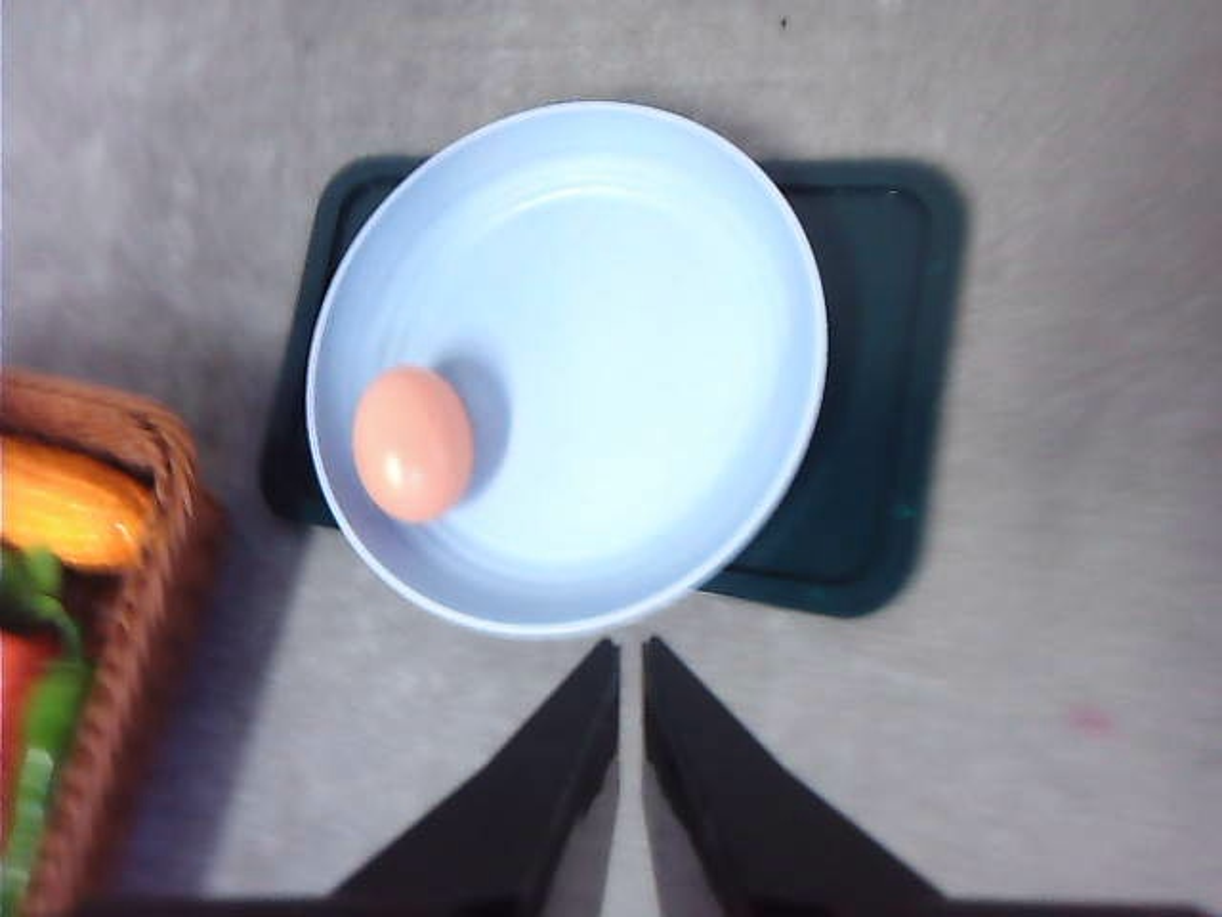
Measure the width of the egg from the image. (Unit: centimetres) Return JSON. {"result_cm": 4.3}
